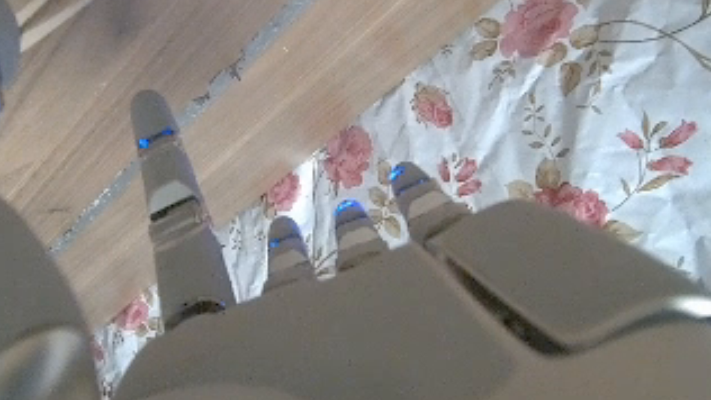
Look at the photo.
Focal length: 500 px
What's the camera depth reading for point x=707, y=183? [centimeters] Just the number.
42.2
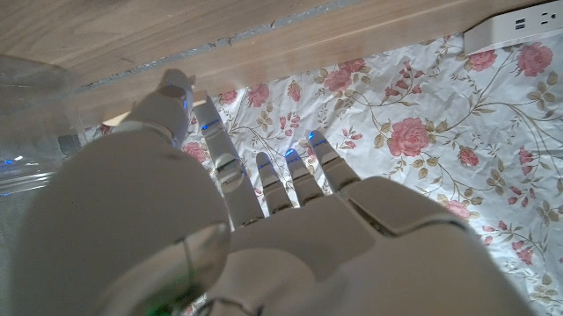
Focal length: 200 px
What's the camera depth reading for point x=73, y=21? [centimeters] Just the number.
17.3
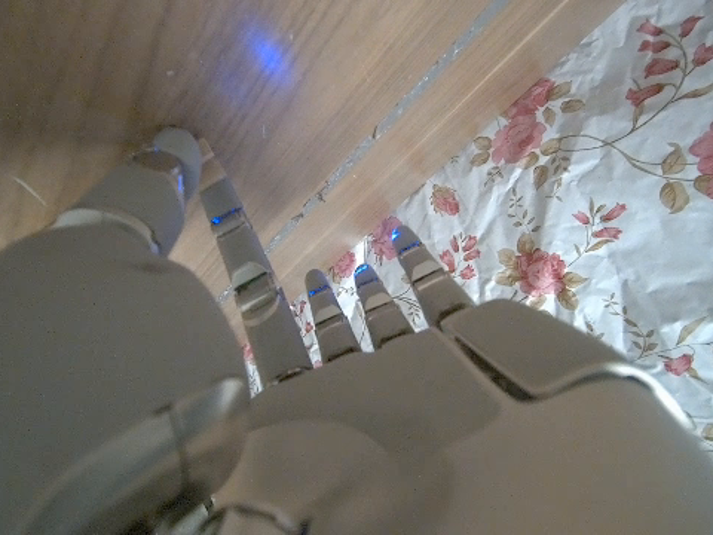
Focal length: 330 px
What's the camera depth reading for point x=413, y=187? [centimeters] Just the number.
47.2
